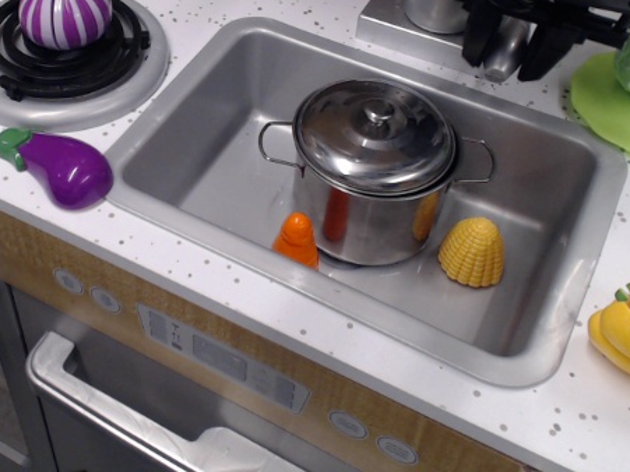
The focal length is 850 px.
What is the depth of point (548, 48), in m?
0.46
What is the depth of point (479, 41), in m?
0.47
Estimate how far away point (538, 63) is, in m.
0.47
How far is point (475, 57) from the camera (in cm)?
48.4
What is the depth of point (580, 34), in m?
0.45
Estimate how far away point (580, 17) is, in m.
0.45
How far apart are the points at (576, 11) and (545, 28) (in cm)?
3.0
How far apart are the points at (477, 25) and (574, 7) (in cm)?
5.0
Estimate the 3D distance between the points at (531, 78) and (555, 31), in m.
0.04
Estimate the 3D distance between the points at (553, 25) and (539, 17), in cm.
0.9
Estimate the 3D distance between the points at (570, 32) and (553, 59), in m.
0.02
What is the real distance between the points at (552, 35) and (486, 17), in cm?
3.5
